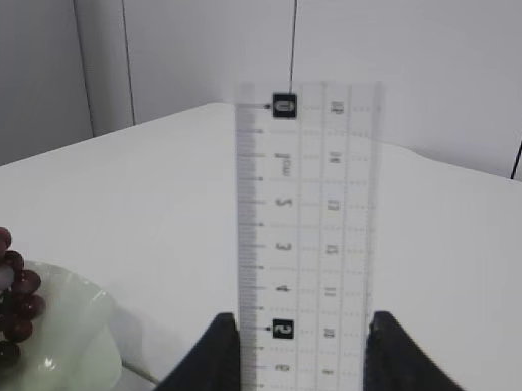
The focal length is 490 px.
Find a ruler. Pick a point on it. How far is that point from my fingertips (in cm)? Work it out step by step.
Where the fingertips would meet: at (300, 326), depth ≈ 12.1 cm
Ruler: at (306, 165), depth ≈ 10.3 cm
Forward = object depth − fingertip depth = 10.3 − 12.1 = -1.8 cm
Right of the fingertips ≈ 0.2 cm
Down from the fingertips ≈ -3.7 cm
Total distance = √(forward² + right² + down²) = √((-1.8)² + 0.2² + (-3.7)²) = 4.1 cm
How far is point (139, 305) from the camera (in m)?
0.43
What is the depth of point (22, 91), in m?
1.01
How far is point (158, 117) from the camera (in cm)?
108.5
